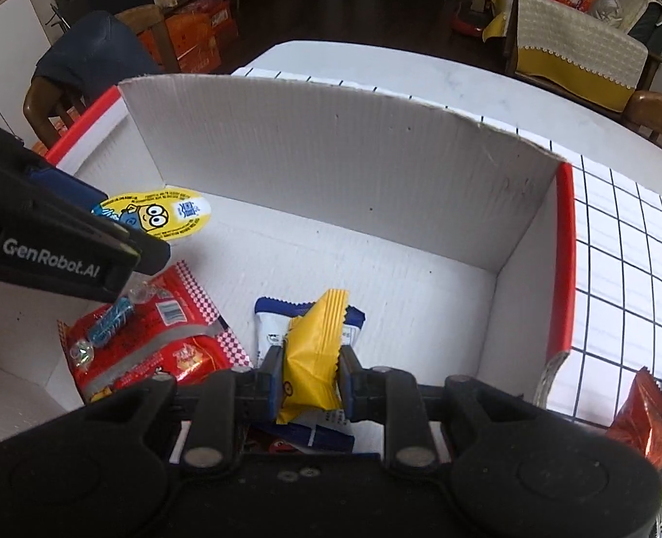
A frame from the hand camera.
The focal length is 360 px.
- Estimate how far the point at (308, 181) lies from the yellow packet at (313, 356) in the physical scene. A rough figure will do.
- Approx. 5 inches
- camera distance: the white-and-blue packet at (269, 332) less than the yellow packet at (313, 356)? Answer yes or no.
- No
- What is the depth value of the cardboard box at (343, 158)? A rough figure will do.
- Approx. 8 inches
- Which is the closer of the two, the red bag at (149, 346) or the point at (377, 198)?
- The red bag at (149, 346)
